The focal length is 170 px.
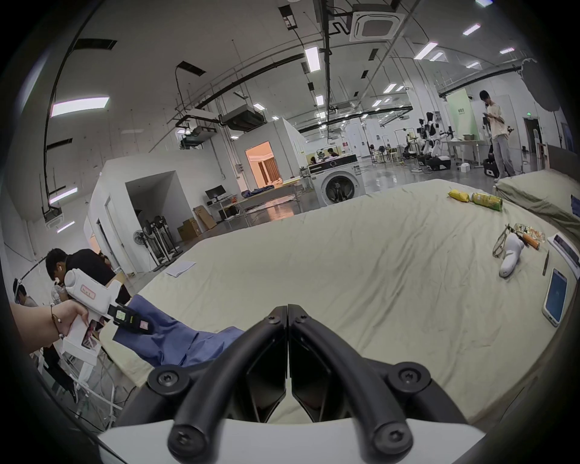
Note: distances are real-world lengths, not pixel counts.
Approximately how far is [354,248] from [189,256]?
1077mm

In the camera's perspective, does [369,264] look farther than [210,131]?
No

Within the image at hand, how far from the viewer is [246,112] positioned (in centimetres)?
475.2

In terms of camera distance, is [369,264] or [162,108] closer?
[369,264]

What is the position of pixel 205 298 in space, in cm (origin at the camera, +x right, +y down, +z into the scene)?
(-29.9, 23.2, 53.3)

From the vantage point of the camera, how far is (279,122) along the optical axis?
6.046m

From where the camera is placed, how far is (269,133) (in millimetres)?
6237

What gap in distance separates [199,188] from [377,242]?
20.888ft

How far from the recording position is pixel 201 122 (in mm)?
5267

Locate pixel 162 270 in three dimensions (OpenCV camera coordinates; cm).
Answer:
(-290.8, 86.3, 312.9)

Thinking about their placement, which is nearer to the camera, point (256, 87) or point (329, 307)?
point (329, 307)

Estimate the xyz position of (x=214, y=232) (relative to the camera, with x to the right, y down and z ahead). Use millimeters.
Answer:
(-2258, 10, 4761)

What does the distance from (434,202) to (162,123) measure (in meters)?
9.028

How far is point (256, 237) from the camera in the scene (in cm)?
98.5

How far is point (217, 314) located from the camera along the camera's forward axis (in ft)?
1.441

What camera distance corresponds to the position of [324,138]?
24.188ft

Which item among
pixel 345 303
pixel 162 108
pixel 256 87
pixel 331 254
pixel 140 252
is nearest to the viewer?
pixel 345 303

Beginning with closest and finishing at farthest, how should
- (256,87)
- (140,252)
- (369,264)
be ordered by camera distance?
(369,264), (140,252), (256,87)

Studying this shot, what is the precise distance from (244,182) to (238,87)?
14.369 feet

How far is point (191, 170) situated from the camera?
5267mm

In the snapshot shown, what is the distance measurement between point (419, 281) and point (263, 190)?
1.941 metres

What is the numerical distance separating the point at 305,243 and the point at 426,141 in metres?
5.609

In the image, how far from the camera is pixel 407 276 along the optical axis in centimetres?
33.5
